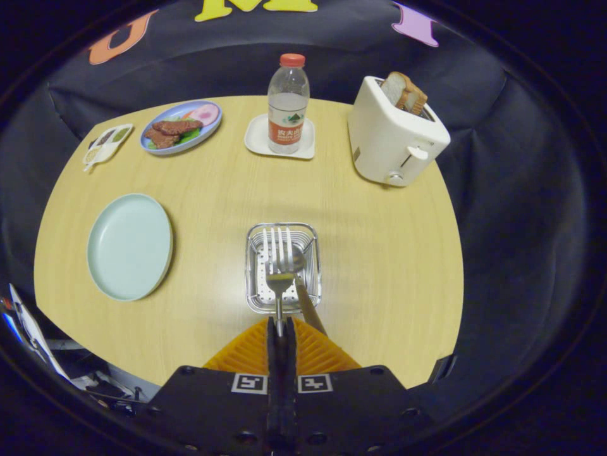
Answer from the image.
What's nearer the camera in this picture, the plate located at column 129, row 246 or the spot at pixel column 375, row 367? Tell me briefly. The spot at pixel column 375, row 367 sits closer.
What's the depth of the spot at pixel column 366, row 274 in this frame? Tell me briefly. It's 30.8 cm away.
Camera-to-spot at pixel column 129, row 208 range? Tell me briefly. It's 27.5 cm away.
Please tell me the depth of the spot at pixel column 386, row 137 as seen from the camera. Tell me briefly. About 24.5 cm.
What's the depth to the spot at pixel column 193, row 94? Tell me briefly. That's 47.4 cm.
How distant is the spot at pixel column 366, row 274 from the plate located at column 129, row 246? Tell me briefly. Roughly 41.0 cm.
